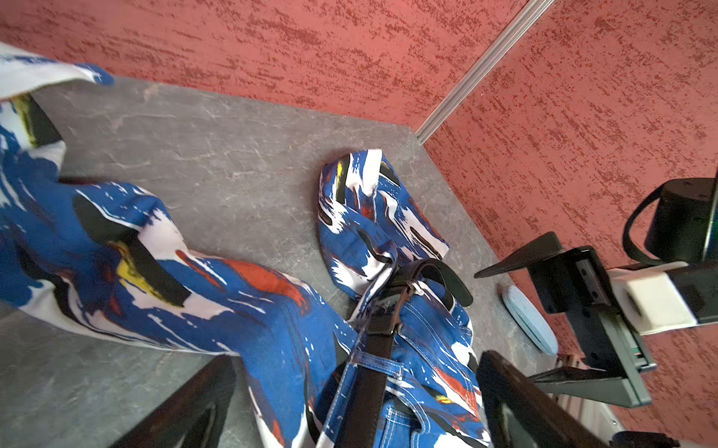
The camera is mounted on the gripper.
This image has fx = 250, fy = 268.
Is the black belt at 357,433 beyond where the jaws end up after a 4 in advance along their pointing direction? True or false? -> False.
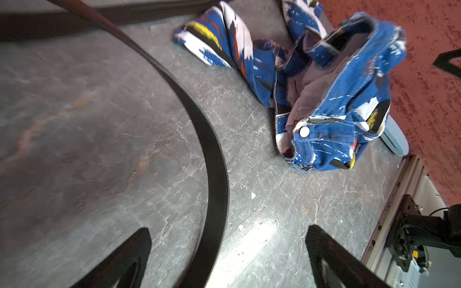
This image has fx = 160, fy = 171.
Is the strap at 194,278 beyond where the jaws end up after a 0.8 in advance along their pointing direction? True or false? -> True.
